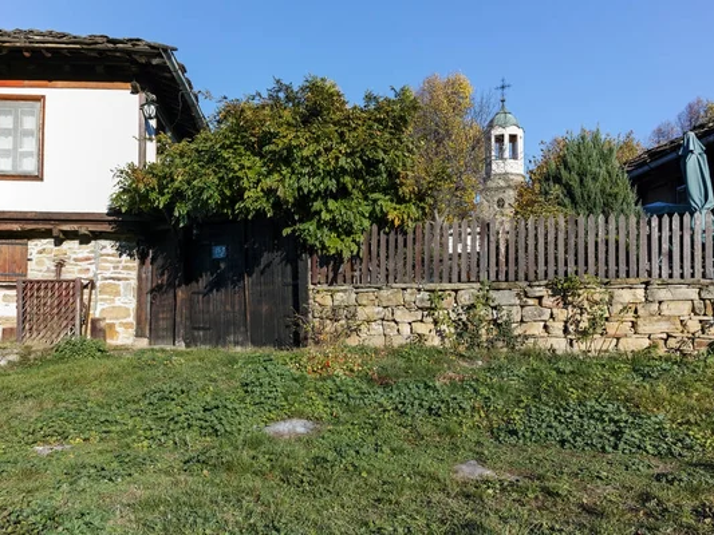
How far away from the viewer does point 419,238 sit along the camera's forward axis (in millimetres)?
8658

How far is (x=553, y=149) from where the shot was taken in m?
25.2

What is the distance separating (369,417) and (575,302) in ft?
11.9

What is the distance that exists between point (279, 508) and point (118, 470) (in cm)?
159

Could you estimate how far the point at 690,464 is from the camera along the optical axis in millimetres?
4737

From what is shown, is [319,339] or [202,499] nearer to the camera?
[202,499]

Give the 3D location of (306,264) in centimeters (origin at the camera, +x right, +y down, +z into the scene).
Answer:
(-79, -5, 906)

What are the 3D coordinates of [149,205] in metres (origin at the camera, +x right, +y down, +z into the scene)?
(-3.56, -1.07, 9.98)

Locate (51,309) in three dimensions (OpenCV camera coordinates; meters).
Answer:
(-5.38, 0.74, 10.22)

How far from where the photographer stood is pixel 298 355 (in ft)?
26.4

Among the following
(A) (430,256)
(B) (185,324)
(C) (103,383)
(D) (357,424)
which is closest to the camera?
(D) (357,424)

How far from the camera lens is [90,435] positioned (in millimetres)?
5658

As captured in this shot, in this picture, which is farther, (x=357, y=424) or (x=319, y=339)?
(x=319, y=339)

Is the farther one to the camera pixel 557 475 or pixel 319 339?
pixel 319 339

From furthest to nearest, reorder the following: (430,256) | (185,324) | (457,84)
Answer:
(457,84) > (185,324) > (430,256)

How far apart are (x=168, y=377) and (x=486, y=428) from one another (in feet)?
12.9

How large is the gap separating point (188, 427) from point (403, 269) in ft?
13.4

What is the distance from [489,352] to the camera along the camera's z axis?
7.99m

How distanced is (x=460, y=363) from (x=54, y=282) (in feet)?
23.9

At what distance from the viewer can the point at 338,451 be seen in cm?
495

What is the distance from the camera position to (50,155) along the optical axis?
10494 millimetres

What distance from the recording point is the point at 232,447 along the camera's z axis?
513 cm

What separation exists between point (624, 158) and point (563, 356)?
23328mm
